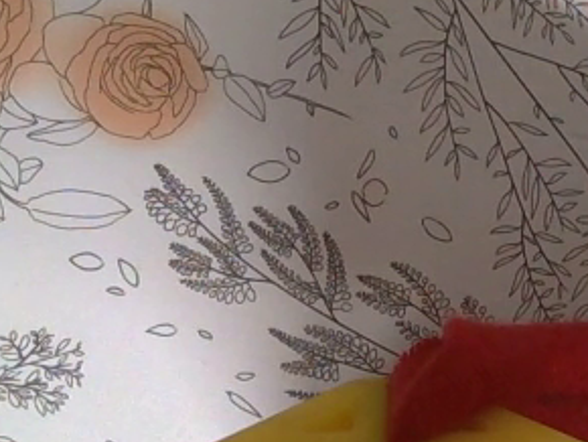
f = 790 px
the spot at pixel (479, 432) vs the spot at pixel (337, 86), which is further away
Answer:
spot at pixel (337, 86)
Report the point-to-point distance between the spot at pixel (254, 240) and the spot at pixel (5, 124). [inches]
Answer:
2.2
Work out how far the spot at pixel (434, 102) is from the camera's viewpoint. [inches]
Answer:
6.9
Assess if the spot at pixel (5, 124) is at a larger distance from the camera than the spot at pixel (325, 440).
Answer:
Yes.
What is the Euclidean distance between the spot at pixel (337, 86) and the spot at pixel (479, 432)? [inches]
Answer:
4.2
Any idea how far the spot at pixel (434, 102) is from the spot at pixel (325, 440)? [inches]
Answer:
4.4
